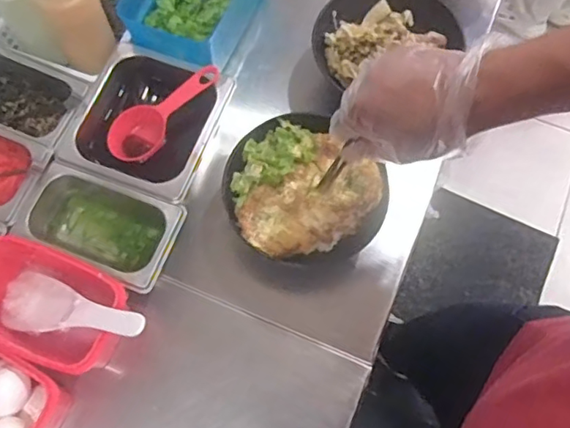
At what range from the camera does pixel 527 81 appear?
412 mm

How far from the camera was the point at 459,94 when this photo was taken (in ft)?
1.40

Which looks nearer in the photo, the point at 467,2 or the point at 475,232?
the point at 467,2

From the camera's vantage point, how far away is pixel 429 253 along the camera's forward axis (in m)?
1.48

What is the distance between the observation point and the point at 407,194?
0.67 meters

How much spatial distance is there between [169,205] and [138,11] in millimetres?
269

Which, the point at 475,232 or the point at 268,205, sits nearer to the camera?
the point at 268,205

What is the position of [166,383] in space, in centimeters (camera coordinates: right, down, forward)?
(-13.3, 19.0, 62.7)

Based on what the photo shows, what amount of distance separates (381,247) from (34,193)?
40.8 centimetres

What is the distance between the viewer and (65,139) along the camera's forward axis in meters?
0.65

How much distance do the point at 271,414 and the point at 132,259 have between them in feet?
0.77

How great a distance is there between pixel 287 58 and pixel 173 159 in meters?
0.22

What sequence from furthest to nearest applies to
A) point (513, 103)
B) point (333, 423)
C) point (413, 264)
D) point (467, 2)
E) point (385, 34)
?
1. point (413, 264)
2. point (467, 2)
3. point (385, 34)
4. point (333, 423)
5. point (513, 103)

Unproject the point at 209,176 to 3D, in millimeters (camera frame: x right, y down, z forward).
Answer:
(-99, -50, 736)

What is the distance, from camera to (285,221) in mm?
609

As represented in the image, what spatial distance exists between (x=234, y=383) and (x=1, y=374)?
0.794 ft

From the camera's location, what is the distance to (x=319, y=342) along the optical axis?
0.64 m

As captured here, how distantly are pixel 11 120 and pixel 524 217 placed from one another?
1.27m

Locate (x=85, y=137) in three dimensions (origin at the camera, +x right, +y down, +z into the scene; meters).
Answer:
(-0.235, -0.090, 0.658)

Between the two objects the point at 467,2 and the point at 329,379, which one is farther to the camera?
the point at 467,2

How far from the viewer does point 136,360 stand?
638 mm

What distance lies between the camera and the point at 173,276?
25.88 inches

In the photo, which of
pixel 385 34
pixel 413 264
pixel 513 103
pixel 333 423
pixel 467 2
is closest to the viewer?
pixel 513 103
